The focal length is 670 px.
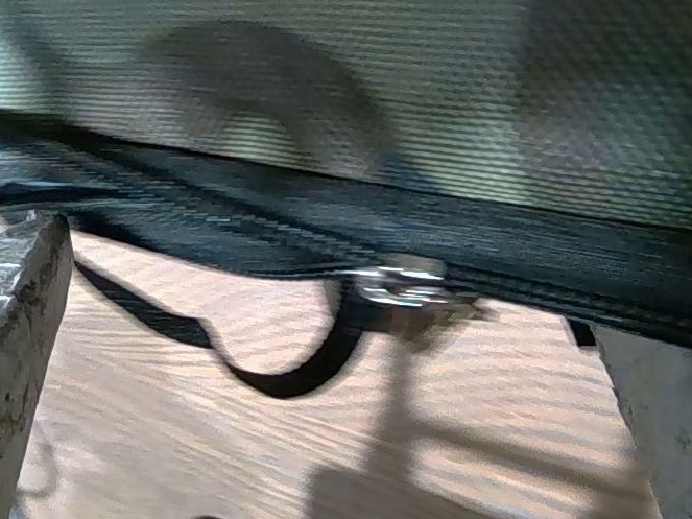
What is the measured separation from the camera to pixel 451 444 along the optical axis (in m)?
0.303

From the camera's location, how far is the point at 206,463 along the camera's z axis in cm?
39.0

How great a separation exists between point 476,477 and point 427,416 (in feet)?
0.114

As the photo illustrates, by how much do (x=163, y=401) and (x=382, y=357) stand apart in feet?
0.507

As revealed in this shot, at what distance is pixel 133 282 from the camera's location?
0.361 meters

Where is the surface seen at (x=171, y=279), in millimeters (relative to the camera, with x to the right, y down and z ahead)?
(-92, 11, 348)

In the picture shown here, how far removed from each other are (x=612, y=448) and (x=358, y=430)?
11.2 cm

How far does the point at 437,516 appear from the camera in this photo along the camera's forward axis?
323 mm

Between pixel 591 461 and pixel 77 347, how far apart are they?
11.63 inches

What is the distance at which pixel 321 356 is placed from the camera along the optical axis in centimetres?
31.8

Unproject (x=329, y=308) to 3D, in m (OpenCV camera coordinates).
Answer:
(-0.008, 0.022, 0.307)

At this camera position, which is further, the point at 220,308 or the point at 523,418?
the point at 220,308

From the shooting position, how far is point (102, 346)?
15.51 inches

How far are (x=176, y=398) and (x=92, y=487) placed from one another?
14.8cm

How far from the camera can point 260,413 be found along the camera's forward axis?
1.153 ft

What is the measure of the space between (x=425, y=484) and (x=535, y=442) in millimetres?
62

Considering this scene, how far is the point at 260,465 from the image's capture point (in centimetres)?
36.8

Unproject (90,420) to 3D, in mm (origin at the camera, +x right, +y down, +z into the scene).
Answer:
(-172, 108, 432)

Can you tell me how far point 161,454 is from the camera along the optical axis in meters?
0.410
